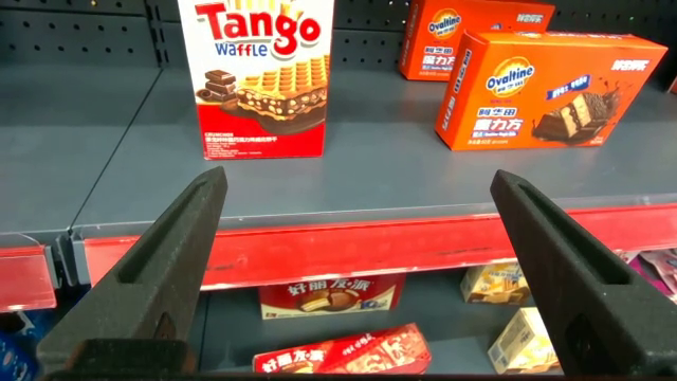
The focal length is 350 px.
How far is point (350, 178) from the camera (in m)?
0.29
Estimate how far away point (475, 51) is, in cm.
29.5
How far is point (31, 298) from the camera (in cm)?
21.6
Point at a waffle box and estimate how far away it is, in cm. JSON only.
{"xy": [257, 73], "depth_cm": 26.8}
